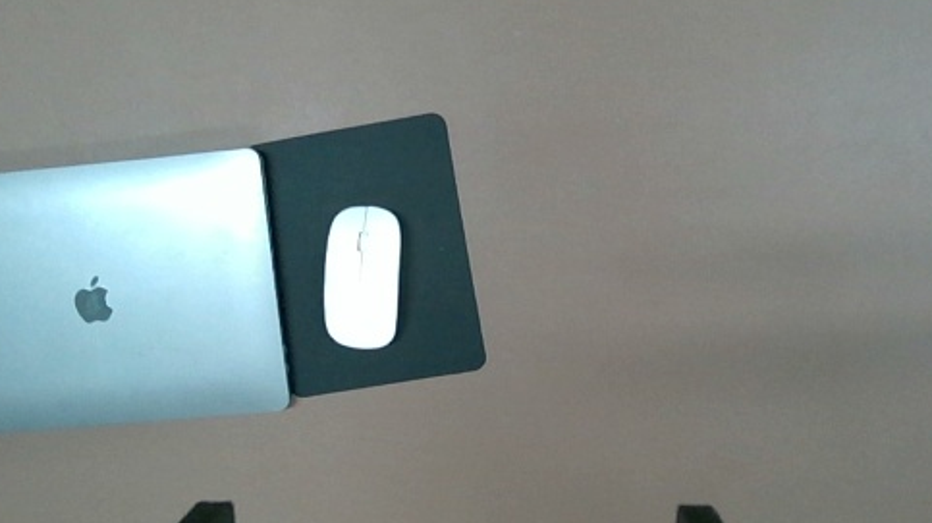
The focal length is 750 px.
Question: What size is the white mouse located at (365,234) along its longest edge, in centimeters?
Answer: The longest side of the white mouse located at (365,234) is approximately 11.2 cm.

